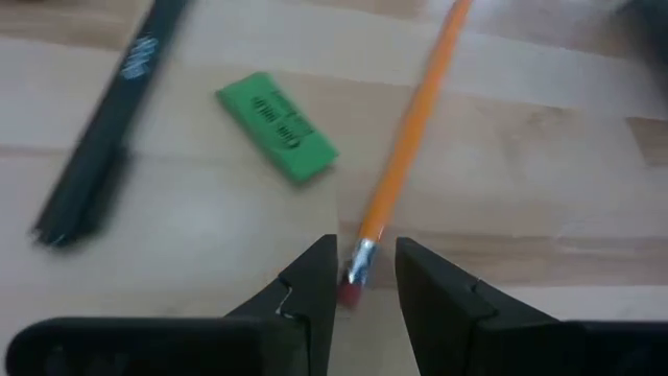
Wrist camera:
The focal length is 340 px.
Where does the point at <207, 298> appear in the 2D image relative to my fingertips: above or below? In the 2D image, the point at <207, 298> is below the fingertips.
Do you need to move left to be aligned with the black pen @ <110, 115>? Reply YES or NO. YES
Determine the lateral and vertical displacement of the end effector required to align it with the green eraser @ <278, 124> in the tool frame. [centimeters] Move 2.9 centimeters left and 3.6 centimeters up.
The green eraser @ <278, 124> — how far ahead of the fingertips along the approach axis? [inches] About 0.7 inches.
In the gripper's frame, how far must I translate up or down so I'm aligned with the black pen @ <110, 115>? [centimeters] It's 4.1 centimeters up in the gripper's frame.
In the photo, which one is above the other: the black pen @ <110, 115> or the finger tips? The black pen @ <110, 115> appears above the finger tips in the photo.
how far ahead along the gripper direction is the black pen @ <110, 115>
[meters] Around 0.006 meters to go.
